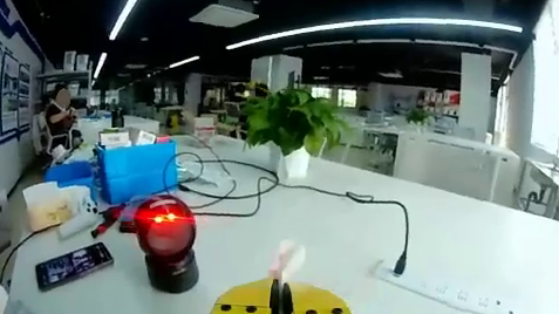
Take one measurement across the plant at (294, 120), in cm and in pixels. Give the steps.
Physical span ≈ 19.2 cm
Edges: (293, 89), (295, 148)
Span in pixels = √((295 − 293)² + (148 − 89)²) = 59 px
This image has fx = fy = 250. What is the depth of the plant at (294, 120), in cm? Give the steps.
Depth = focal length × physical span ÷ span in pixels = 250 × 19.2 ÷ 59 = 81.4 cm
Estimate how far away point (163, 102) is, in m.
5.530
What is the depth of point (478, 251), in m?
0.403
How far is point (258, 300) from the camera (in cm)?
8.1
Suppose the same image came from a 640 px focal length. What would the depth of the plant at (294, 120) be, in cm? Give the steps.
Depth = focal length × physical span ÷ span in pixels = 640 × 19.2 ÷ 59 = 208.3 cm
